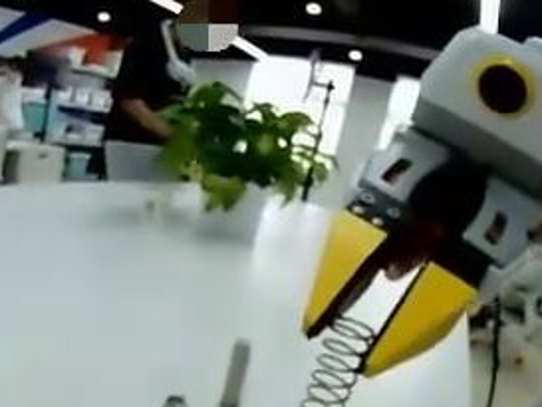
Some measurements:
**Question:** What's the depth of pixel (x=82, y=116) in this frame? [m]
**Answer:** 4.6m

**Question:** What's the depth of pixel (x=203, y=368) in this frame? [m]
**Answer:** 0.4m

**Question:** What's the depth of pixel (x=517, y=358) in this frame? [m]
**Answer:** 2.8m

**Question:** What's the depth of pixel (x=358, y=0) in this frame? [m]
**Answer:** 4.0m

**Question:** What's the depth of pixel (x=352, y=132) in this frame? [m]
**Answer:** 5.1m

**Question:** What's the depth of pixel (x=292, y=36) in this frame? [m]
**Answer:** 5.0m

